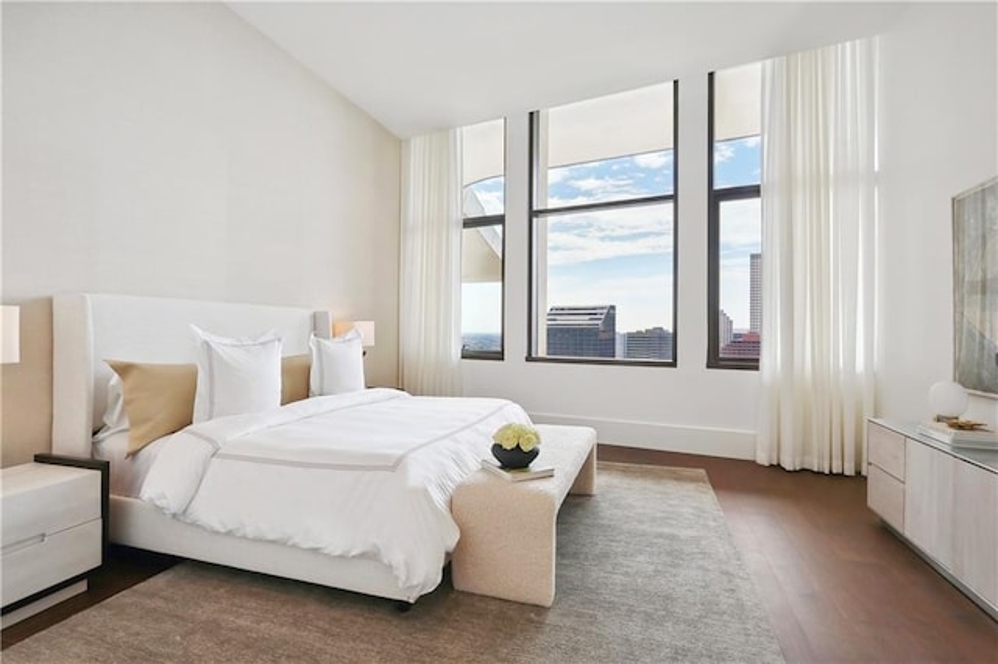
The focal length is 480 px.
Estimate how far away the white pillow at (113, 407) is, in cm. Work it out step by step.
Opposite edges: (117, 374), (99, 441)
True span ≈ 33.4 cm
Span in the image = √((117 - 99)² + (441 - 374)²) = 69 px
Depth = focal length × true span / span in the image = 480 × 33.4 / 69 = 232.3 cm
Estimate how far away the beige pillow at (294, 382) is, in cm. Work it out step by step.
Opposite edges: (296, 355), (295, 401)
True span ≈ 29.4 cm
Span in the image = √((296 - 295)² + (401 - 355)²) = 46 px
Depth = focal length × true span / span in the image = 480 × 29.4 / 46 = 306.8 cm
